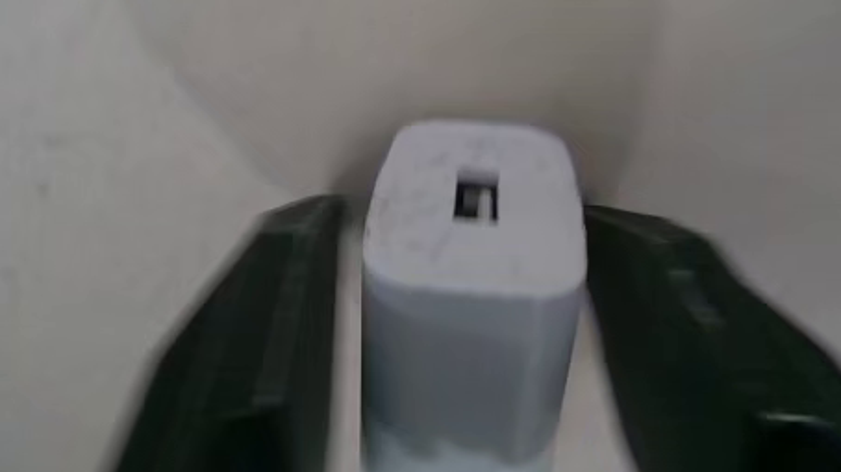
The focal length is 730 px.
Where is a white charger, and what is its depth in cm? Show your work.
Pixel: (475, 267)
Edges: (362, 347), (573, 347)
Size in the image = 573 - 362 = 211 px
Physical size ≈ 2.4 cm
Distance = focal length * physical size / size in the image = 730 * 2.4 / 211 = 8.3 cm
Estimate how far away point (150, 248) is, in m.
0.115
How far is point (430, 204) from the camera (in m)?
0.086
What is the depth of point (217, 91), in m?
0.101
